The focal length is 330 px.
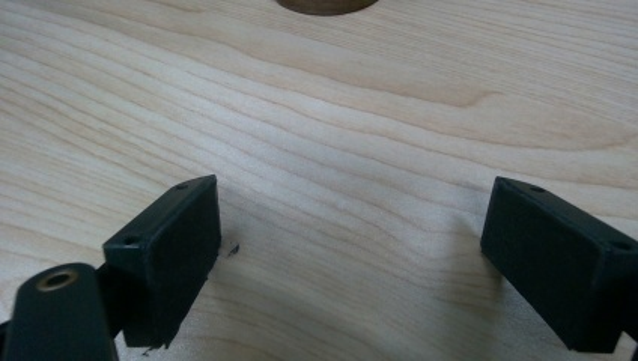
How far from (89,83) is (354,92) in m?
0.108

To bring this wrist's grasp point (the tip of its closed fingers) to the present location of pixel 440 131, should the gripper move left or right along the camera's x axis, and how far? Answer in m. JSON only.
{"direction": "right", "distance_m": 0.036}

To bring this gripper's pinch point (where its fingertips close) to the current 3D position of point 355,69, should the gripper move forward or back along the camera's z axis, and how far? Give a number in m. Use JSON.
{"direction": "forward", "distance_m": 0.023}

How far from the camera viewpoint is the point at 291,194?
11.0cm

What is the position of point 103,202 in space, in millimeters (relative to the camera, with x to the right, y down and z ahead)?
(-72, 7, 108)

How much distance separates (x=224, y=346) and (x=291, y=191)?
49 mm

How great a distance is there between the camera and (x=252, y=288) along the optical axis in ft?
0.315

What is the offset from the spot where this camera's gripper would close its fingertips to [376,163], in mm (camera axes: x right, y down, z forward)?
(12, -13, 3)

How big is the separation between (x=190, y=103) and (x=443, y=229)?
0.340ft

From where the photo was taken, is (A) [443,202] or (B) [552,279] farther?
(A) [443,202]

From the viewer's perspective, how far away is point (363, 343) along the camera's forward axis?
0.089 m

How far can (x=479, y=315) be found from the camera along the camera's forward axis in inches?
3.63

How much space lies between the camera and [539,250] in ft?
0.231

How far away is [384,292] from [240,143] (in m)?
0.070

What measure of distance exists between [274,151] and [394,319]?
0.067 metres

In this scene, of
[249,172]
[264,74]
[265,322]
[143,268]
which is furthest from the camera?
[264,74]

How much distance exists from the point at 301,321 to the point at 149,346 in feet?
0.133

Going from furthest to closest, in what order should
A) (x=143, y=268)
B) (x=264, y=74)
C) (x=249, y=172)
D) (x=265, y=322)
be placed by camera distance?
(x=264, y=74) > (x=249, y=172) > (x=265, y=322) > (x=143, y=268)

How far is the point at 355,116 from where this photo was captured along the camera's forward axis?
0.124m

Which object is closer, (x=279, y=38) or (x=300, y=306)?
(x=300, y=306)

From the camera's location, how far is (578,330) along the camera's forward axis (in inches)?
2.42

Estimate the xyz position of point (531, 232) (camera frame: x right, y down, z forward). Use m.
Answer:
(0.048, 0.012, 0.073)

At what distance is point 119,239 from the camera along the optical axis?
2.38 inches

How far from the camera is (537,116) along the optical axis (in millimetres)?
124

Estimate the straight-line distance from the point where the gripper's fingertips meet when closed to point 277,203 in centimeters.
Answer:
2.3

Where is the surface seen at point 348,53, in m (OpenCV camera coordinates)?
(0.013, -0.054, 0.139)

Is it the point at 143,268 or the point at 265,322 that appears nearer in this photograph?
the point at 143,268
